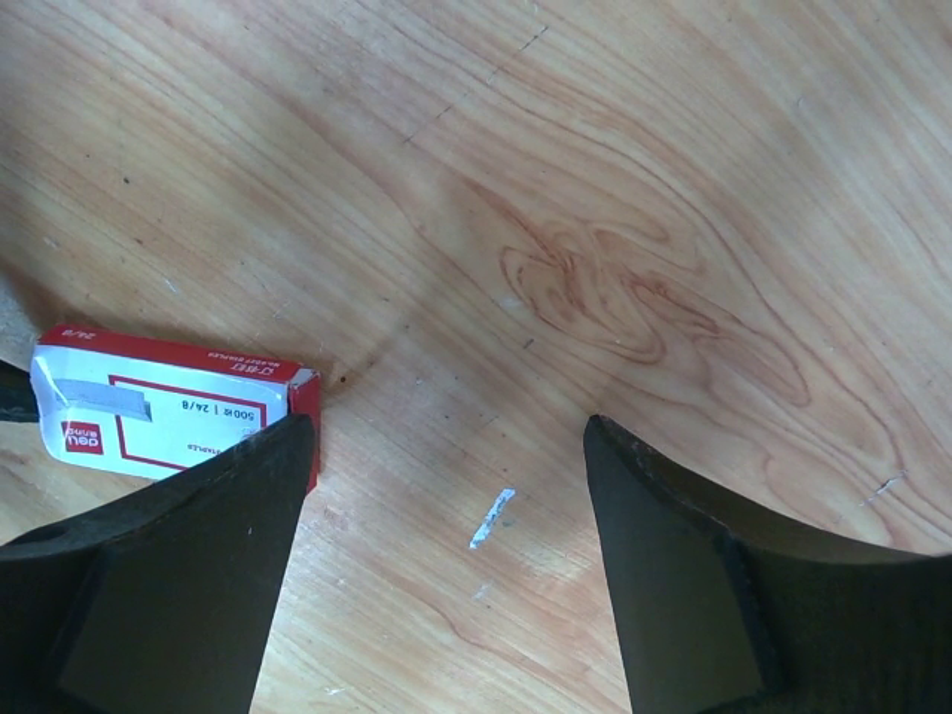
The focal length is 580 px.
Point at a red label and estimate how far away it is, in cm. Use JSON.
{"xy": [81, 438], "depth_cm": 15.8}
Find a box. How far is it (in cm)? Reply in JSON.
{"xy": [130, 405], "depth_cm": 15.1}
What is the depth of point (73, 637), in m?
0.061
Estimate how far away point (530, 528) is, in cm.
16.8
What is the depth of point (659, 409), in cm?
14.6
